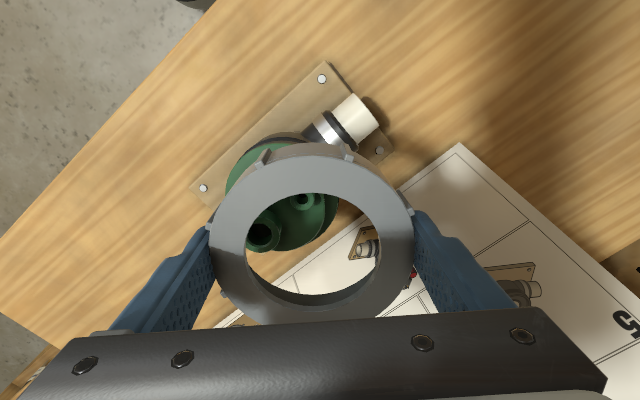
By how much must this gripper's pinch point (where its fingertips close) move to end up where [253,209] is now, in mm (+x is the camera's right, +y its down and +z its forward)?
(-25, -14, -28)

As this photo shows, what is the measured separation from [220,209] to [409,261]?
88 millimetres

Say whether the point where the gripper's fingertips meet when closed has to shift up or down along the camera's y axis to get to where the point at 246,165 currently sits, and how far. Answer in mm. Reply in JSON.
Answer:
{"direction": "up", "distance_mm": 41}

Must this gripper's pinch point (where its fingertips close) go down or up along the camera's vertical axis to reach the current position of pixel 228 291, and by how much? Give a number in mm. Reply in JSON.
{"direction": "down", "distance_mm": 25}

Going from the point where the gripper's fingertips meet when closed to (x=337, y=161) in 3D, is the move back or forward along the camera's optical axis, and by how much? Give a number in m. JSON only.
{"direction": "back", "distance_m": 0.035}

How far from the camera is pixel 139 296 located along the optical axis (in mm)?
108

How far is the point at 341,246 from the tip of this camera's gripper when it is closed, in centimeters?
15.8

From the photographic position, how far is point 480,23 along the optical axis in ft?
0.863

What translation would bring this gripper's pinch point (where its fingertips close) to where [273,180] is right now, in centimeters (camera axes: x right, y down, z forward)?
(-1.6, -2.6, -3.2)

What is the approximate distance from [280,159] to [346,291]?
9.0cm

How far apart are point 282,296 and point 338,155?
0.289 feet

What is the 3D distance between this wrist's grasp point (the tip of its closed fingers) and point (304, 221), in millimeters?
40

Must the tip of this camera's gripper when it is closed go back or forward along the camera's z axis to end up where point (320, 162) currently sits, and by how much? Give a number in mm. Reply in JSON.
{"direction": "back", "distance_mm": 35}

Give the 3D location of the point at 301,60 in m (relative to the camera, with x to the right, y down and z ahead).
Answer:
(-0.016, -0.119, 0.270)

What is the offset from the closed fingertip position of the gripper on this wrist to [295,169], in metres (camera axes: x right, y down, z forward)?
(-0.006, -0.030, -0.034)

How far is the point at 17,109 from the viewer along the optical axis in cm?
106.4

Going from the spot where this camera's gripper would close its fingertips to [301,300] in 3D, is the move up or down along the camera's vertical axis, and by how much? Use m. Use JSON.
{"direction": "down", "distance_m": 0.038}

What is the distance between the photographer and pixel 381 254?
0.474 ft

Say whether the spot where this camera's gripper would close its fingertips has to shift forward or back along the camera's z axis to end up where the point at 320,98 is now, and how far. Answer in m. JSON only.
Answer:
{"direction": "forward", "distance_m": 0.108}

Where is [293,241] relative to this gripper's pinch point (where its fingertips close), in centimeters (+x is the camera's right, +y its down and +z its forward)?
(-1.4, 0.9, 4.4)
